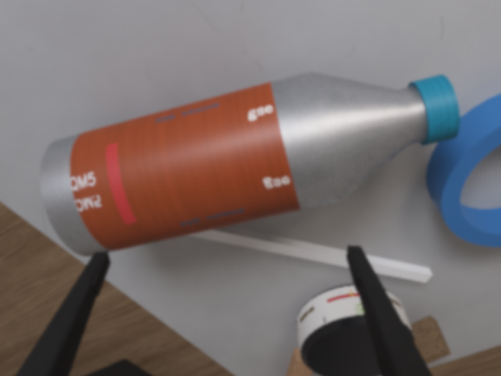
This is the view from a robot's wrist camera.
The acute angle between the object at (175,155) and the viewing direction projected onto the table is 77°.
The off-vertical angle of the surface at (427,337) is 0°.
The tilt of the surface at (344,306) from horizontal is 90°.
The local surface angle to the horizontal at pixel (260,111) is 65°.
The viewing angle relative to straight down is 38°.
